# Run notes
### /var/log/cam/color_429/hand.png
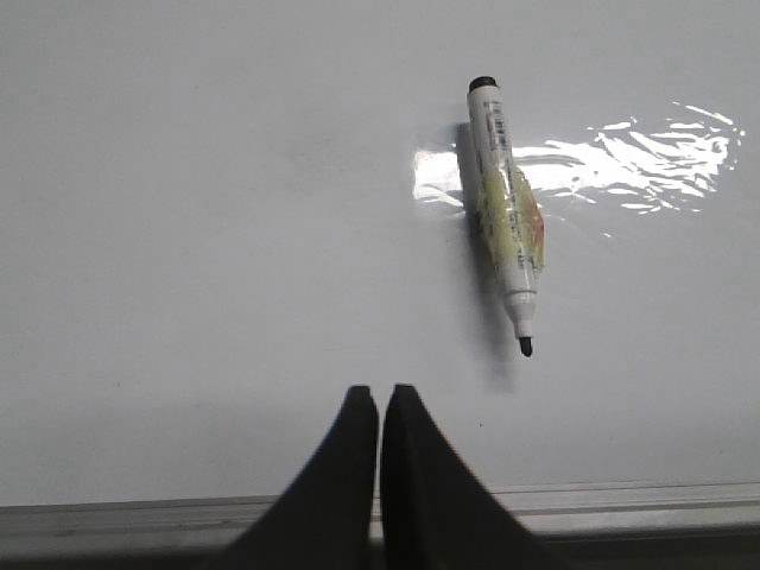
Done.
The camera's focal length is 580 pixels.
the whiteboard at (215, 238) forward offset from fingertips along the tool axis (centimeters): 15.9
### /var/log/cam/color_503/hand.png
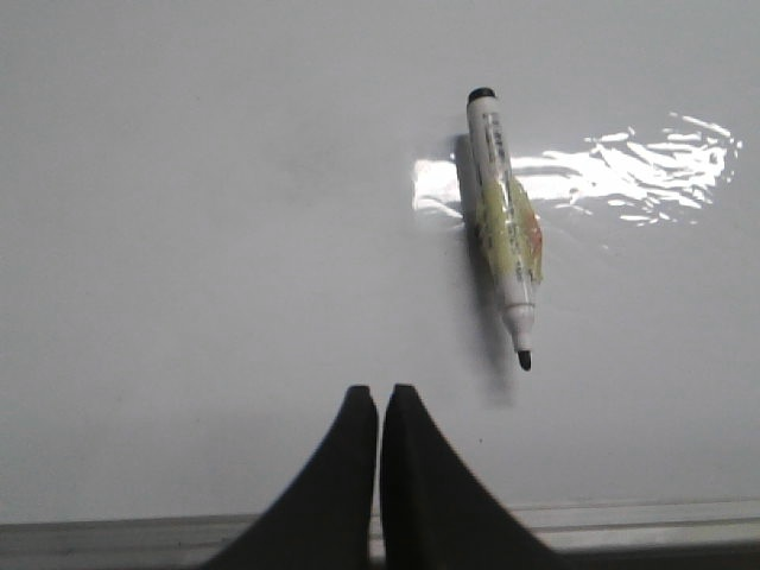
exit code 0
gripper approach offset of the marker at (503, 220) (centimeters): 14.4
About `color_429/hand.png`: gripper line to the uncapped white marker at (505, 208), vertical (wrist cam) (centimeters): up by 0.5
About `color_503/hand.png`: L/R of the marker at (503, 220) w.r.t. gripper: right
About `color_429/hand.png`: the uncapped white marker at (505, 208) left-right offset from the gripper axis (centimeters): right by 5.5
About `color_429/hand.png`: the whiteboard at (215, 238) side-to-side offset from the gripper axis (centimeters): left by 7.3
